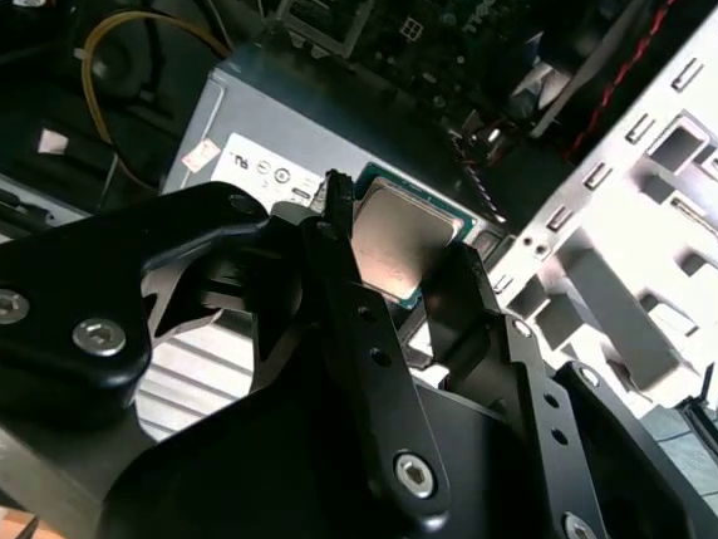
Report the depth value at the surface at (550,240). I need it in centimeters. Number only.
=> 20.9
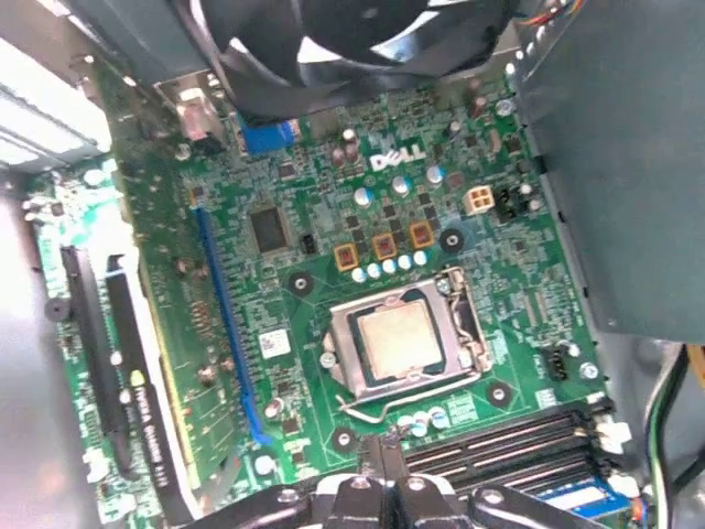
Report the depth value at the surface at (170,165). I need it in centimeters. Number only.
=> 18.5
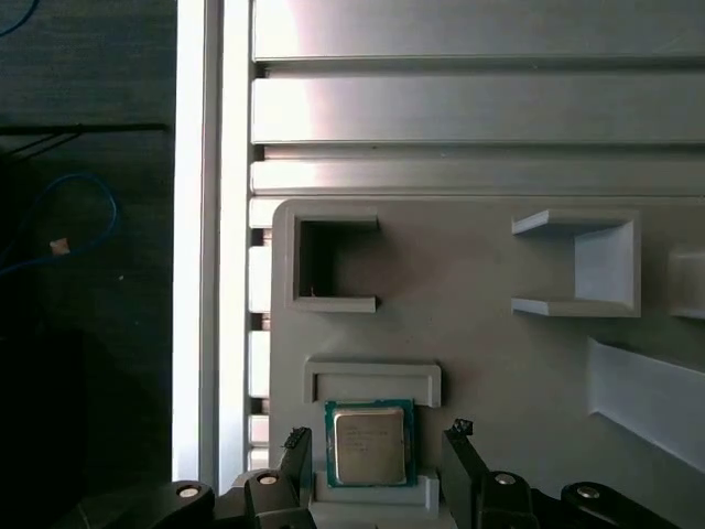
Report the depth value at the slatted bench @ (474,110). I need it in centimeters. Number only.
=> 20.3
